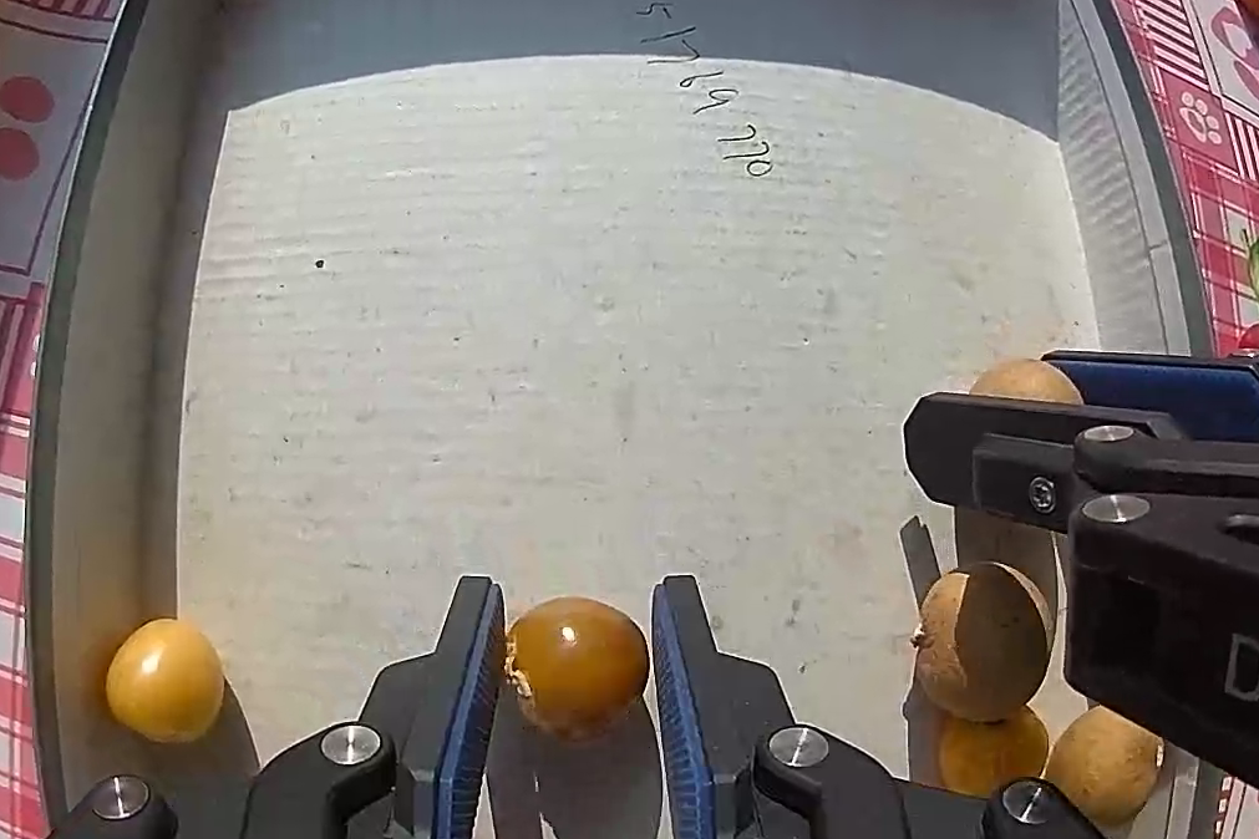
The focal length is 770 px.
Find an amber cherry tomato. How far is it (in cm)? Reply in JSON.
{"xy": [578, 664], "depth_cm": 10.9}
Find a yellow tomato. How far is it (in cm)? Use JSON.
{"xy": [163, 680], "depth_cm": 10.6}
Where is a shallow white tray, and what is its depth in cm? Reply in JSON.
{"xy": [99, 250], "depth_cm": 11.3}
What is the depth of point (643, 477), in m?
0.133
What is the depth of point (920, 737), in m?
0.126
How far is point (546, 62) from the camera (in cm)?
14.7
